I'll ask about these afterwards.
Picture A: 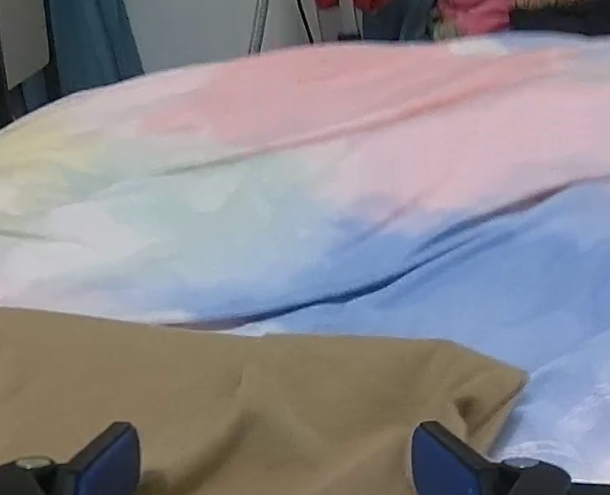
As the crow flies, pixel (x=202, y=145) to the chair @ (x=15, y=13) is 107.6 centimetres.
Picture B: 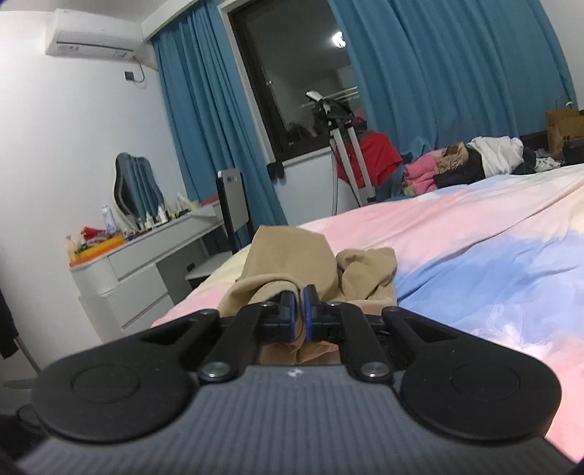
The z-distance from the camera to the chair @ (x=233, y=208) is 147.8 centimetres.
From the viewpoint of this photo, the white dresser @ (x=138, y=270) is 113.0 centimetres away.
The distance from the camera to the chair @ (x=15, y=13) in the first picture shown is 126.1 centimetres.
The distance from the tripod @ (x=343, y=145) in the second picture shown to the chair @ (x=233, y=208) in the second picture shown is 69.1 centimetres.
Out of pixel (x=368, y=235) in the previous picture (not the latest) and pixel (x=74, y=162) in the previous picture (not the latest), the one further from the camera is pixel (x=74, y=162) in the previous picture (not the latest).
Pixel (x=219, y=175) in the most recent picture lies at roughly 136.7 centimetres from the camera.
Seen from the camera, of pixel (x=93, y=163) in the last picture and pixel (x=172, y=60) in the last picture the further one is pixel (x=172, y=60) in the last picture.
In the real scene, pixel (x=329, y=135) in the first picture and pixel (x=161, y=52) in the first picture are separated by 145.9 centimetres, point to point.
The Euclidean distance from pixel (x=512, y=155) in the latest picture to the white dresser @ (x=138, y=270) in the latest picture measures 177.6 centimetres.
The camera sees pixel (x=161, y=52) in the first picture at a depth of 175.6 centimetres.
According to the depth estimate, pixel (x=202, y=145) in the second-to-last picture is 47.8 centimetres from the camera.
